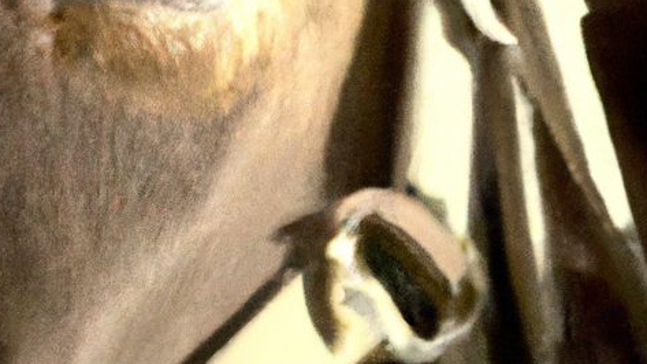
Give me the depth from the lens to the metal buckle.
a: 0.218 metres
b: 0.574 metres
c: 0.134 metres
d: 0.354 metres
b

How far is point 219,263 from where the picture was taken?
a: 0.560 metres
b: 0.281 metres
a

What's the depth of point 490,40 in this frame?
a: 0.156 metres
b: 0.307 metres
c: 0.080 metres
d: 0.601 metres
d

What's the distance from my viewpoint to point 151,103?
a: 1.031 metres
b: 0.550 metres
b

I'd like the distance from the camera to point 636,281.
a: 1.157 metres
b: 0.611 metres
b

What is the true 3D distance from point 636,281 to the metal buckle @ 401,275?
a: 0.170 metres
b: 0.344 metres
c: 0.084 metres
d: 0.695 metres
c

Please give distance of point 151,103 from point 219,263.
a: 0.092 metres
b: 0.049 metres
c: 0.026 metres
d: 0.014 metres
b

